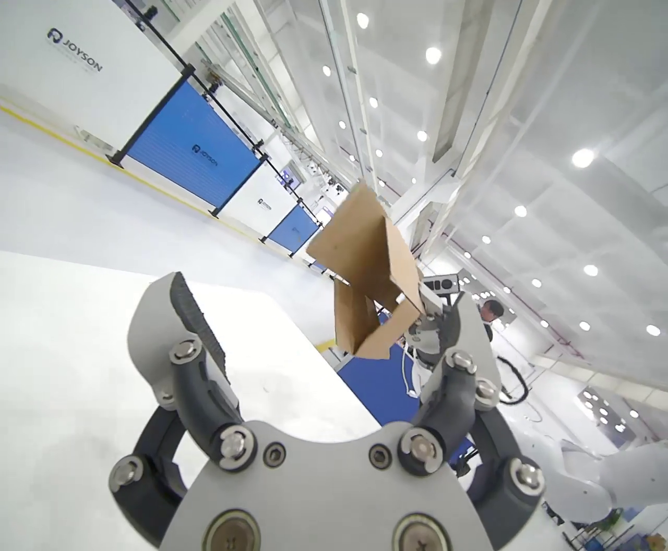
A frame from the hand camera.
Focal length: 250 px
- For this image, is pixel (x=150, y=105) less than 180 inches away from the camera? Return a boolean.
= true
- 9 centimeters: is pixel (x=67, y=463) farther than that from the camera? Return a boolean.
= true
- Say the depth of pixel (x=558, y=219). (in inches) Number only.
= 142.3
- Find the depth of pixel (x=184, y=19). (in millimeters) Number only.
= 2037
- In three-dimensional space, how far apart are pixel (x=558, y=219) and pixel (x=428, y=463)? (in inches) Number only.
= 201.3
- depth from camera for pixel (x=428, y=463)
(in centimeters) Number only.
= 5.6
